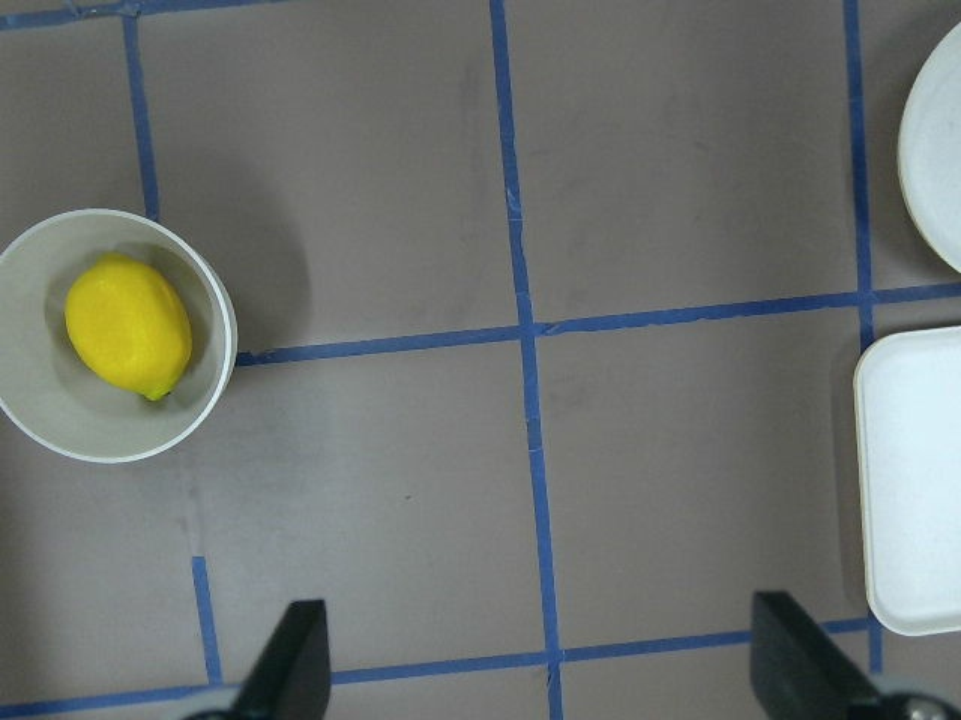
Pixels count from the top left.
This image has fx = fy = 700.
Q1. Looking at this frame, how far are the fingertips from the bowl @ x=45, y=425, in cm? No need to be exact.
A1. Around 39 cm

